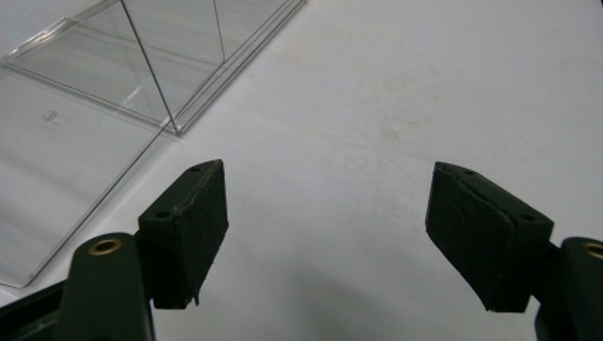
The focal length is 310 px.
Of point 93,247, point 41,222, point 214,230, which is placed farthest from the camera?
point 41,222

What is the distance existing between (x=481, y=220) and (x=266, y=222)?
3.84 inches

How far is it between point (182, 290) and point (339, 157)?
0.397 ft

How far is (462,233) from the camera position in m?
0.08

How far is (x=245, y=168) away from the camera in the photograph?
168 mm

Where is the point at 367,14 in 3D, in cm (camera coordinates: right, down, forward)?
(5.8, -13.5, 26.6)

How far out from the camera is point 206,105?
0.19 m

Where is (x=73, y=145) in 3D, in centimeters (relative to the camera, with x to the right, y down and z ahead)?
(-12.9, -1.4, 17.3)

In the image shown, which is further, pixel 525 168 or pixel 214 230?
pixel 525 168

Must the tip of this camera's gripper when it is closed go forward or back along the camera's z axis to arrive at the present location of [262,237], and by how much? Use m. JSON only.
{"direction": "forward", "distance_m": 0.033}

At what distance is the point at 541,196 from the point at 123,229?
21.5 cm

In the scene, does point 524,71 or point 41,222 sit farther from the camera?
point 524,71

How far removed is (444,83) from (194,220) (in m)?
0.20

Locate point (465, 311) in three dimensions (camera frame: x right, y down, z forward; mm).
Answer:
(70, 60, 130)

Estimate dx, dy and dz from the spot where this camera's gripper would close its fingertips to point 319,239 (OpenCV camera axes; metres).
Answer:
(0.000, 0.026, 0.034)

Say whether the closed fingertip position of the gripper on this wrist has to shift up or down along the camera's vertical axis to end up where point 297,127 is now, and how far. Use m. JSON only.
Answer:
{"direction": "up", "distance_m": 0.033}

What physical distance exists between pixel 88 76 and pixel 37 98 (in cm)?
3.3

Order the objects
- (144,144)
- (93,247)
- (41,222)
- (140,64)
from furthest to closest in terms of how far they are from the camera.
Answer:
(140,64), (144,144), (41,222), (93,247)

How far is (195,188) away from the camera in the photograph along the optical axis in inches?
3.10

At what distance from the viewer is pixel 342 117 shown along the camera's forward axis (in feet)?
0.63

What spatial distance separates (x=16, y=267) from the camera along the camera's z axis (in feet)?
0.44

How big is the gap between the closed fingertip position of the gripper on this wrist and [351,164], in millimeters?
64

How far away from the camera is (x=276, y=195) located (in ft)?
0.52

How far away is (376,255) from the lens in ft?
0.47

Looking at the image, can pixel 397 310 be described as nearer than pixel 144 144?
Yes

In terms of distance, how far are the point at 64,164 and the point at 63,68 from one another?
8.8cm

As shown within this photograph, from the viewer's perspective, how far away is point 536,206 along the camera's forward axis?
162 millimetres
